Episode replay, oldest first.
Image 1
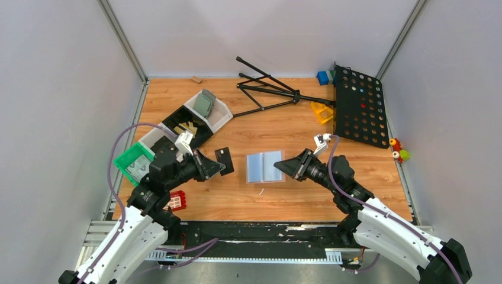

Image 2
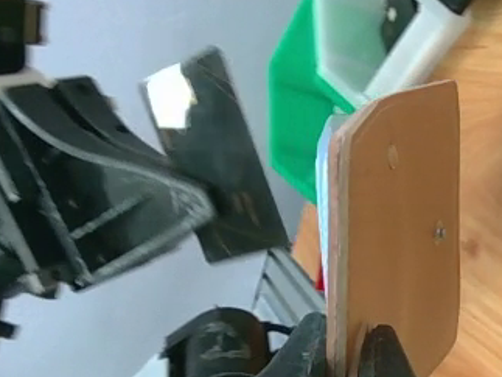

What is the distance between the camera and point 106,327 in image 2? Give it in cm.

83

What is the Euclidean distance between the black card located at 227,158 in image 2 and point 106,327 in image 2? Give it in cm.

59

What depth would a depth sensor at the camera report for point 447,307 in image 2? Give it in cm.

18

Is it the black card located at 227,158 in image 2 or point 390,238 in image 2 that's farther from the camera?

black card located at 227,158 in image 2

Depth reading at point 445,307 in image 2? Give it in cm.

17

